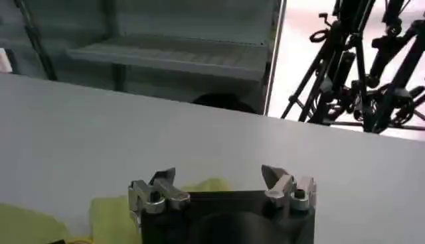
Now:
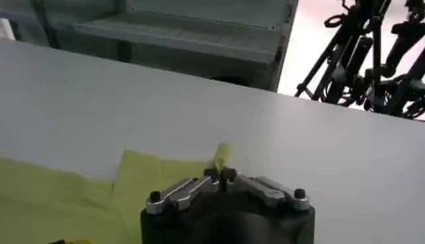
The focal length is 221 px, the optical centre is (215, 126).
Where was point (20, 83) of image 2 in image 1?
[20, 119]
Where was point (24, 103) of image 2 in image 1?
[24, 140]
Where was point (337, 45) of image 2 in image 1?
[322, 60]
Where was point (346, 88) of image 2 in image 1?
[335, 100]
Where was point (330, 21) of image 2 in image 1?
[315, 36]
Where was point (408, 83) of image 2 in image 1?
[392, 91]
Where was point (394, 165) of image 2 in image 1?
[375, 183]
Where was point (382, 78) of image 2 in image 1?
[368, 88]
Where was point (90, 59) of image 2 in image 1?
[86, 89]
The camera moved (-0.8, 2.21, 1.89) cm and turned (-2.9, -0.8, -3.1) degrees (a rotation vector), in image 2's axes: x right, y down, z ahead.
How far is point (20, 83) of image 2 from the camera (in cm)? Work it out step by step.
In image 1: (20, 119)
Lens distortion: small
Without the rotation = (20, 119) rotated by (2.9, 0.8, 3.1) degrees = (26, 98)
Shift in y = 98 − 83 = 15 px
Pixels from centre = 98 − 126 = -28 px
Depth = (focal length × move down − pixels from centre × move ahead) / shift = (221 × 2.21 − (-28) × 1.89) / 15 = (488.41 − (-52.92)) / 15 = 541.33 / 15 = 36.1 cm
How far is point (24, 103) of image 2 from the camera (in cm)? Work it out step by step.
In image 1: (24, 140)
Lens distortion: small
Without the rotation = (24, 140) rotated by (2.9, 0.8, 3.1) degrees = (29, 119)
Shift in y = 119 − 103 = 16 px
Pixels from centre = 119 − 126 = -7 px
Depth = (focal length × move down − pixels from centre × move ahead) / shift = (221 × 2.21 − (-7) × 1.89) / 16 = (488.41 − (-13.23)) / 16 = 501.64 / 16 = 31.4 cm
